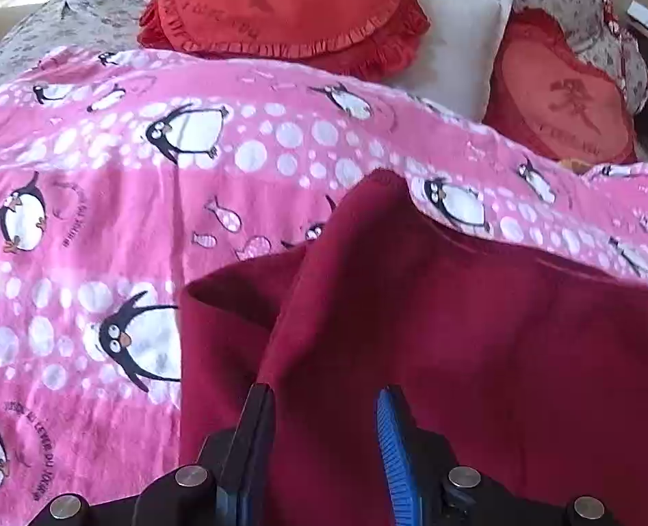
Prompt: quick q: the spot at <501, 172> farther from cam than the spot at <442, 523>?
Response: Yes

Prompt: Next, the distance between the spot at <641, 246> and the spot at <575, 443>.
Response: 27.4 centimeters

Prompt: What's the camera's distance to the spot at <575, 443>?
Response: 19.1 centimeters

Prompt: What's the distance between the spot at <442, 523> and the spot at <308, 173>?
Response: 21.6 centimeters

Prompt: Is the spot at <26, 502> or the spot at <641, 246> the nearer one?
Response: The spot at <26, 502>

